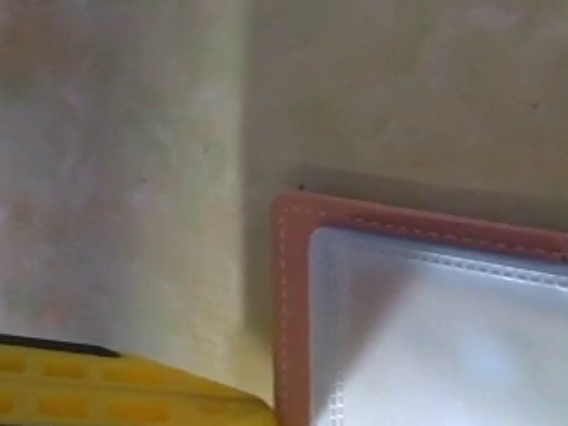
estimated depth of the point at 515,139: 4 in.
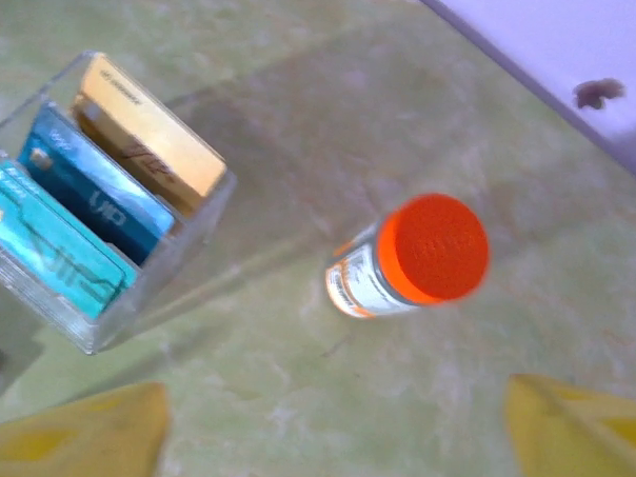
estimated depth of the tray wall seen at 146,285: 9 in.
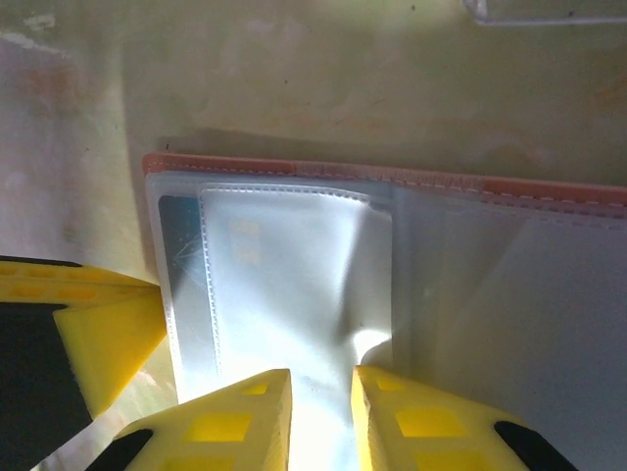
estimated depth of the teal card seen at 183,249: 4 in.
